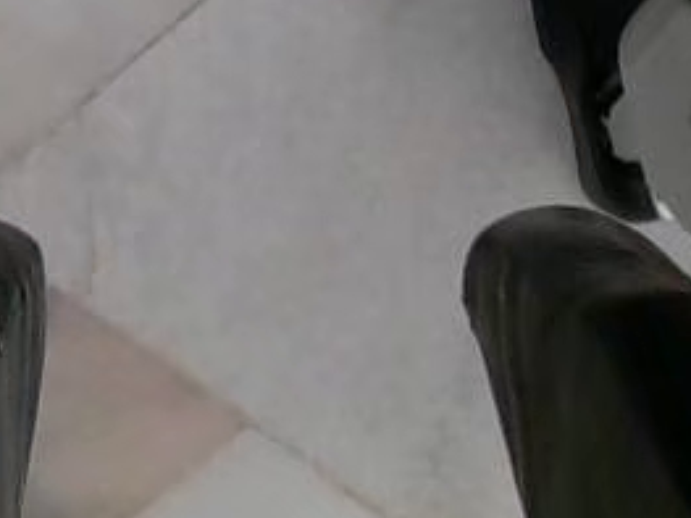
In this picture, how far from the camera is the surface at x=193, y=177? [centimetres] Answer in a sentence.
The depth of the surface at x=193, y=177 is 64.3 centimetres.
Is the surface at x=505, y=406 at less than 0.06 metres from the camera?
no
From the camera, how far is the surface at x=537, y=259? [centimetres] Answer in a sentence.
The estimated depth of the surface at x=537, y=259 from the camera is 9.5 centimetres.
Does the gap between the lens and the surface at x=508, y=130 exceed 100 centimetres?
no
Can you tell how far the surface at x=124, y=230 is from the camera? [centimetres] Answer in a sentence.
The surface at x=124, y=230 is at a depth of 65.3 centimetres.
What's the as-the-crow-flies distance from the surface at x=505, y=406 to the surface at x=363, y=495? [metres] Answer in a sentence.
Between the surface at x=505, y=406 and the surface at x=363, y=495, the distance is 0.616 metres.
